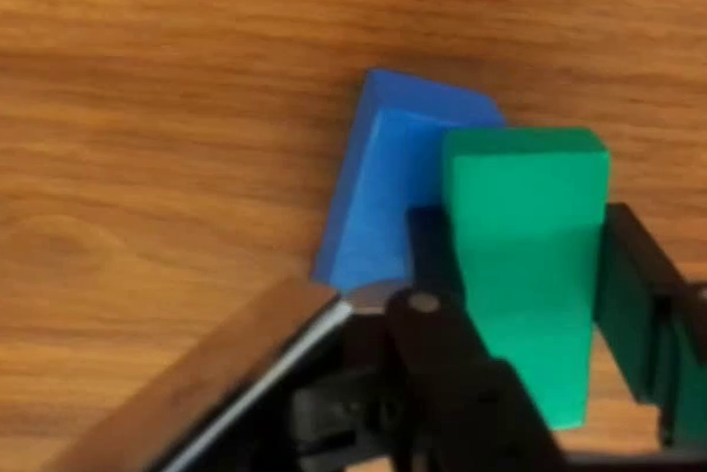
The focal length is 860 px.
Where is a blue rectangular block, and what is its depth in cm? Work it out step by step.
Location: (385, 187)
Edge pixels: (386, 281), (439, 82)
Size in the image = √((439 − 386)² + (281 − 82)²) = 206 px
True size ≈ 4.5 cm
Distance from the camera = focal length × true size ÷ size in the image = 860 × 4.5 ÷ 206 = 18.8 cm
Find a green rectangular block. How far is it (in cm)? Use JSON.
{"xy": [526, 275], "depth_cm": 16.7}
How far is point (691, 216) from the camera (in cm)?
22.0
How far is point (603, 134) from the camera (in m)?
0.210
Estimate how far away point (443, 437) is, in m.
0.091
